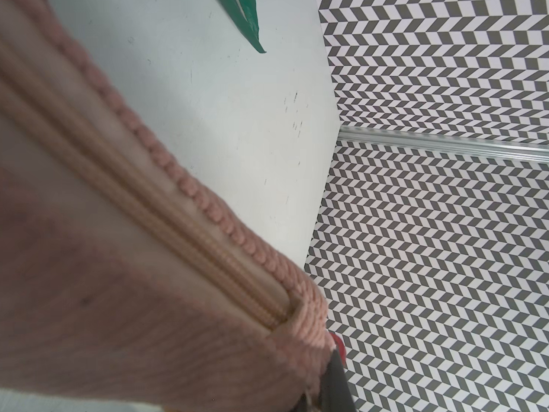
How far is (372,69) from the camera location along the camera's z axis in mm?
585

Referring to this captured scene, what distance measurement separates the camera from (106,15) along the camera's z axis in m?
0.178

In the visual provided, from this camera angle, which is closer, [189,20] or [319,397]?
[319,397]

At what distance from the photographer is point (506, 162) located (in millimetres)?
662

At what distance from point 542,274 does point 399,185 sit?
399 millimetres

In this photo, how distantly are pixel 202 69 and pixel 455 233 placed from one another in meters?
0.750

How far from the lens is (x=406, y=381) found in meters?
0.669

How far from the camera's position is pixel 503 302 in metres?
0.615

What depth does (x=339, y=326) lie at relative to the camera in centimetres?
75.8

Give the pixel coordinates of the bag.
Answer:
(74, 285)

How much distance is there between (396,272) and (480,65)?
0.515m

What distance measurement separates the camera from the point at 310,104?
1.924 ft

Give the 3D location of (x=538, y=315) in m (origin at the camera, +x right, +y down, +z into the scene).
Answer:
(0.658, 0.254, 0.582)

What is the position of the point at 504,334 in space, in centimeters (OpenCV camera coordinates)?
(58.8, 30.6, 60.3)

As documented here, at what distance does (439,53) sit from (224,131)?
18.93 inches

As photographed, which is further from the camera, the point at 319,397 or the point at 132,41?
the point at 132,41

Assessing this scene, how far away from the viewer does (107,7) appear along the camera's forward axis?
178 millimetres

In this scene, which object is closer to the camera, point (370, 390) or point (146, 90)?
point (146, 90)
